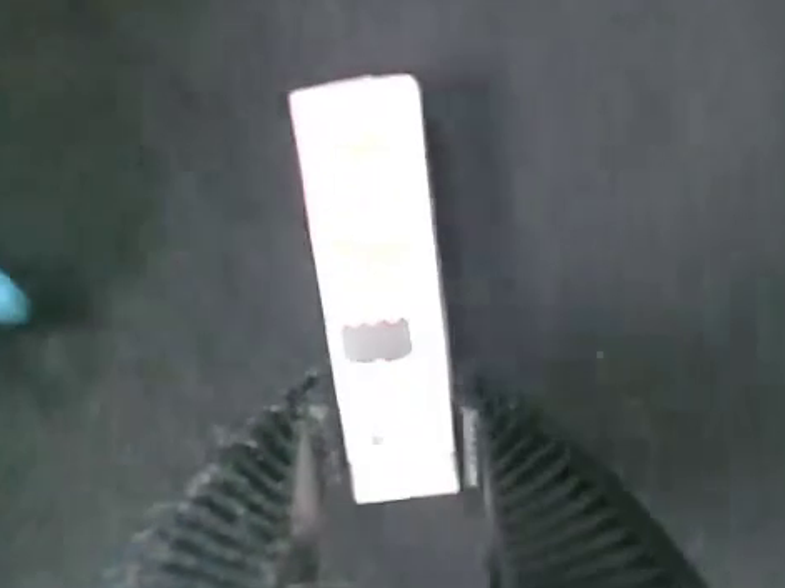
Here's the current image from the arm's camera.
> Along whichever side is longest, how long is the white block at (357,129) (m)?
0.069 m
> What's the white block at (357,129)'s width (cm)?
2.0 cm
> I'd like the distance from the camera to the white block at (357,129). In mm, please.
115 mm
